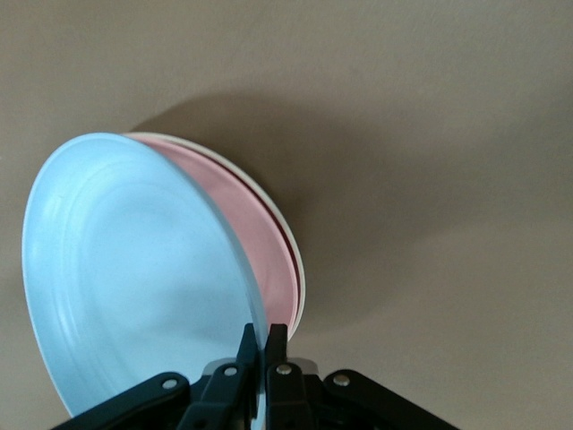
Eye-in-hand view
depth check: point (445,347) beyond point (372,410)? Answer: yes
Point to a light blue plate. Answer: (134,270)
